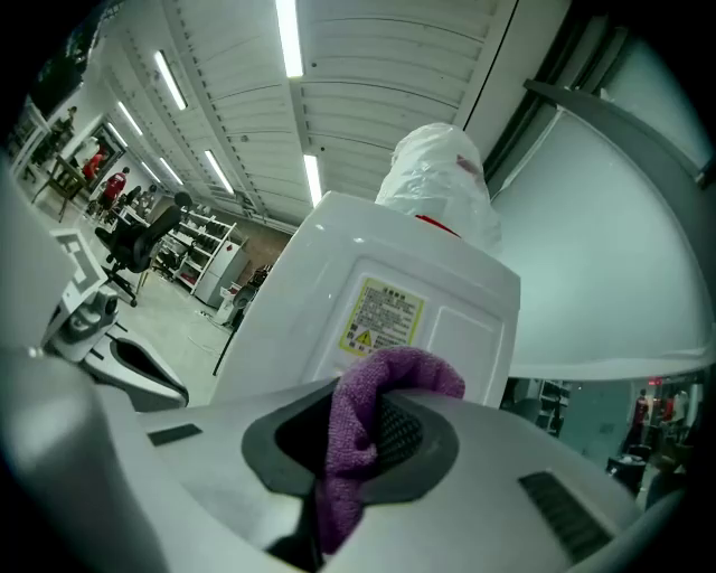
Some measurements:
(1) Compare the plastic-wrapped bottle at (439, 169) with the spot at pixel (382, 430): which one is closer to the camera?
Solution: The spot at pixel (382, 430)
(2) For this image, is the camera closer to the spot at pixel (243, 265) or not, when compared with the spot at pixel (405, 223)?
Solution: Nope
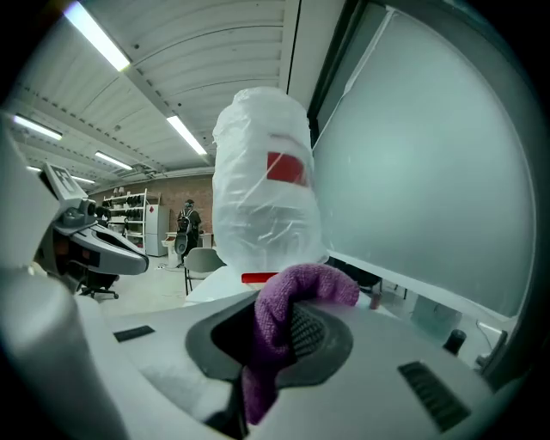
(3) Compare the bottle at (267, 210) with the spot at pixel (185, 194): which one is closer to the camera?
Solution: The bottle at (267, 210)
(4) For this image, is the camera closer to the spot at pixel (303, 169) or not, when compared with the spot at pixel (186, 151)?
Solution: Yep
